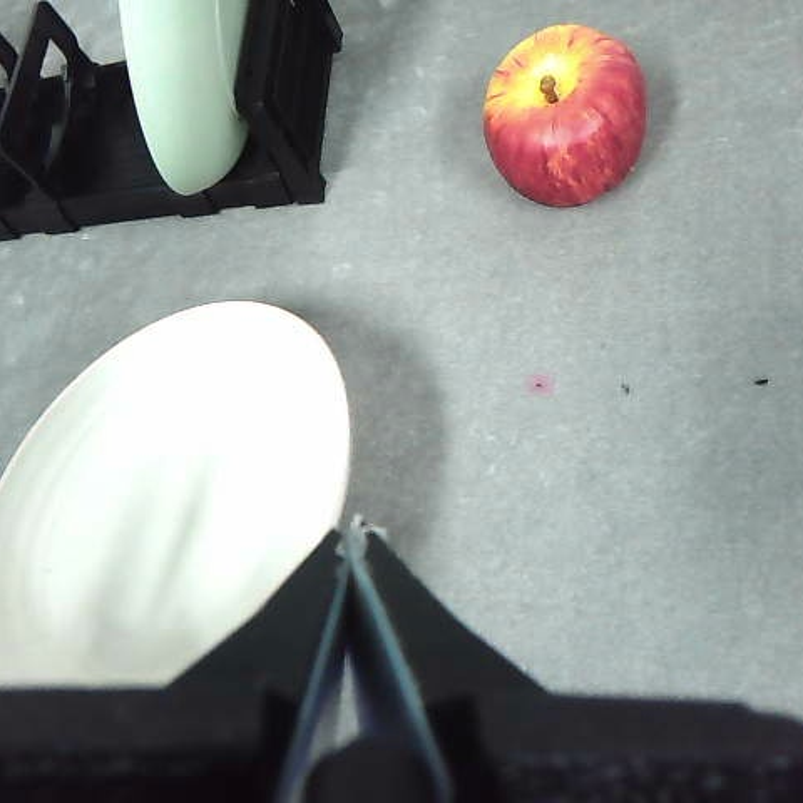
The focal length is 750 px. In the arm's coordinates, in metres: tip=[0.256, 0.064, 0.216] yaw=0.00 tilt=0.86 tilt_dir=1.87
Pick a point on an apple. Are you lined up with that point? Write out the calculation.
Apple: at (564, 112)
Spot straight below the gripper: (515, 664)
Error right in the picture ≈ 0.048 m
Error up in the picture ≈ 0.212 m
Picture right, in the arm's axes = (cos(yaw), sin(yaw)) = (cos(0.00), sin(0.00)) = (1.000, 0.000)
Picture up, in the arm's axes = (-sin(yaw), cos(yaw)) = (0.000, 1.000)
Move = error right × picture right + error up × picture up = 0.048 × (1.000, 0.000) + 0.212 × (0.000, 1.000) = (0.048, 0.212) m
Goal = tip + move = (0.256, 0.064) + (0.048, 0.212) = (0.304, 0.276) m
Distance to move = √(0.048² + 0.212²) = 0.217 m
Lined up (within 0.02 m)? 0.217 ≥ 0.02, so no
